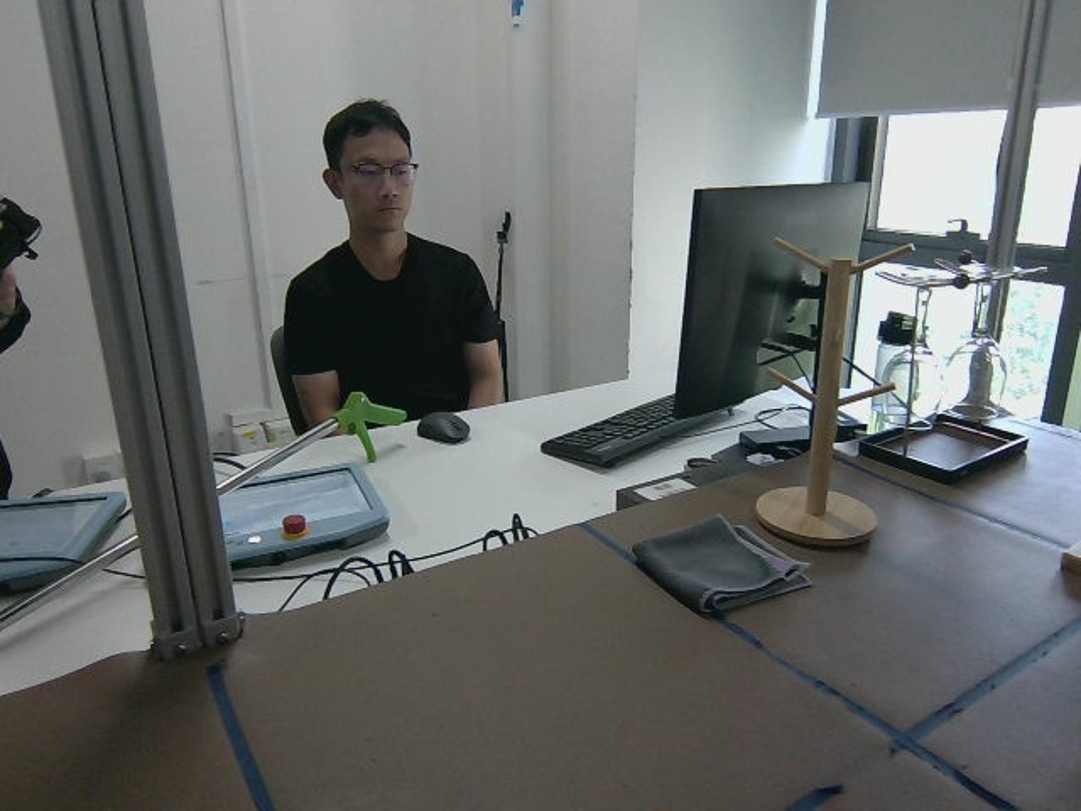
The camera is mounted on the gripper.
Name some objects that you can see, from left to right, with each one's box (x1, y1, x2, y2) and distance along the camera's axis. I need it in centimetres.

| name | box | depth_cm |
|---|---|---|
| green plastic clamp | [334, 392, 407, 463] | 128.6 |
| black computer mouse | [417, 412, 470, 444] | 142.9 |
| black keyboard | [540, 395, 713, 466] | 138.6 |
| gray cloth | [632, 515, 811, 615] | 75.7 |
| black computer monitor | [676, 182, 870, 417] | 115.0 |
| black tray | [860, 414, 1029, 483] | 105.5 |

